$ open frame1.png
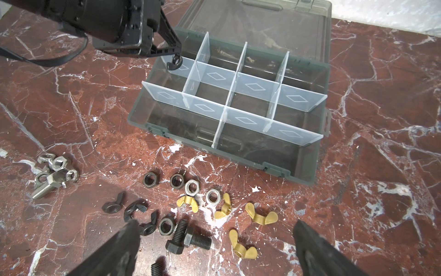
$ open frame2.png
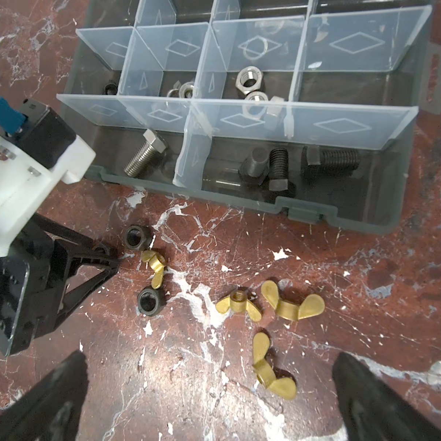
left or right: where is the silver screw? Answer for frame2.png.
Left
